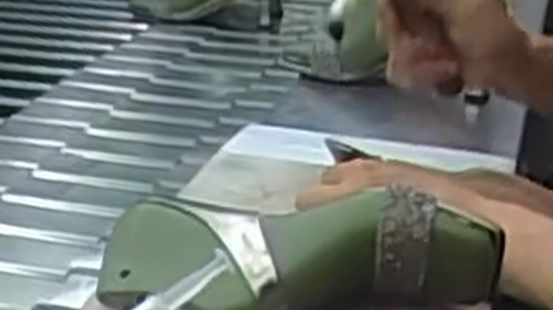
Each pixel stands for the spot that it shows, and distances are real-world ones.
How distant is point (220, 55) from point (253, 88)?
210 mm

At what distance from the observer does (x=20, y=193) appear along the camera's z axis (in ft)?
3.42

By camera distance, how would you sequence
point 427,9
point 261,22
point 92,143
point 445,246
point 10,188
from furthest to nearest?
point 261,22
point 92,143
point 10,188
point 427,9
point 445,246

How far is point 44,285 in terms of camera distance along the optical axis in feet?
2.90

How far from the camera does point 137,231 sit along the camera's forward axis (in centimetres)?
71.1

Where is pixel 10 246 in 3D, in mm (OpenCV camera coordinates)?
(-222, 76, 936)

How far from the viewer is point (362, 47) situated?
3.841ft

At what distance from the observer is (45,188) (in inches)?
41.22

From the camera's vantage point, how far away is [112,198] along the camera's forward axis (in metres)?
1.05

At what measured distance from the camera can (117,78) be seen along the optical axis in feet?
4.65

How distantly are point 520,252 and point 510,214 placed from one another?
1.31 inches

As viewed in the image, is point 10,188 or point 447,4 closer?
point 447,4

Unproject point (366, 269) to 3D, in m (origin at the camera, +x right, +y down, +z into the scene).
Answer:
(0.055, 0.071, 0.700)

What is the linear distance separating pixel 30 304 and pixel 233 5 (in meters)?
0.84

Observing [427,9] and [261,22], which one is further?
[261,22]

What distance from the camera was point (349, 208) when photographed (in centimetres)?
70.6

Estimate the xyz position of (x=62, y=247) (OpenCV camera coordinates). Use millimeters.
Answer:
(-183, 80, 959)

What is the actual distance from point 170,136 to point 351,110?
0.650 ft

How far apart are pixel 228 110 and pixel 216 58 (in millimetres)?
299

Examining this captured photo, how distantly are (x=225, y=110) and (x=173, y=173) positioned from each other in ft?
0.61

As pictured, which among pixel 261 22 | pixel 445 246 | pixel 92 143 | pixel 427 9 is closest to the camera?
pixel 445 246

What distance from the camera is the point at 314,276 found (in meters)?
0.69

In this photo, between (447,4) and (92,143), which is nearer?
(447,4)
